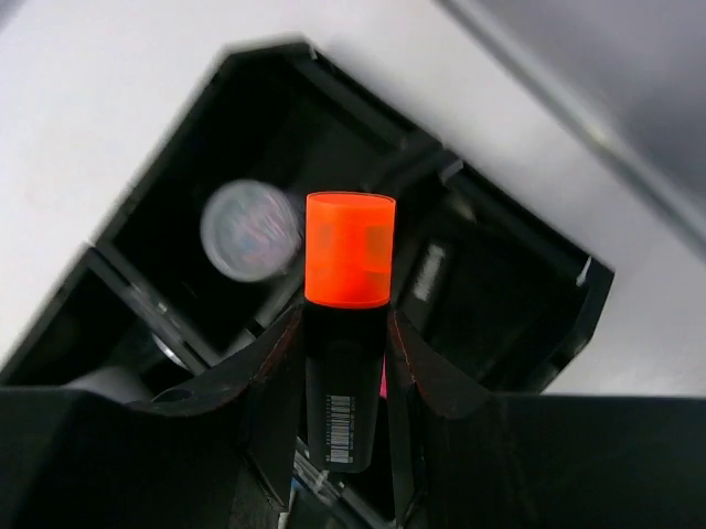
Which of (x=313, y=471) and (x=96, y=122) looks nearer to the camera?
(x=313, y=471)

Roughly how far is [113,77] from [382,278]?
34.8 centimetres

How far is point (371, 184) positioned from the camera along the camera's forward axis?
0.21m

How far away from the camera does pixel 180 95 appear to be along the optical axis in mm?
339

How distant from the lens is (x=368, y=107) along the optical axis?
0.844 feet

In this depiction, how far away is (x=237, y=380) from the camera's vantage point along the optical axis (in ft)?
0.27

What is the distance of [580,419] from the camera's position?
3.3cm

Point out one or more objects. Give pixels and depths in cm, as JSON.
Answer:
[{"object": "orange-capped black plastic highlighter", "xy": [350, 248], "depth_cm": 12.6}]

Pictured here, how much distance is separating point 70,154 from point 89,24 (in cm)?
11.2

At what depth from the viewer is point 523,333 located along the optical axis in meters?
0.27

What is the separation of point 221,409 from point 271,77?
25.3 cm

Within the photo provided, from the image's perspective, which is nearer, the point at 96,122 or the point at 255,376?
the point at 255,376

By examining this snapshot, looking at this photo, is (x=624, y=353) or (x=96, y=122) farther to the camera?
(x=96, y=122)

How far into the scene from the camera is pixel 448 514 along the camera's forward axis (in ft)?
0.16

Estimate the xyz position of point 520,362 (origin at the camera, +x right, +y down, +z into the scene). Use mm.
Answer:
(85, 54, 233)

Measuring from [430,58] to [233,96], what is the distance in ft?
0.44

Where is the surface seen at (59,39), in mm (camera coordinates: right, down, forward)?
(-264, -193, 372)

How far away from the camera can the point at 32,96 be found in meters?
0.38
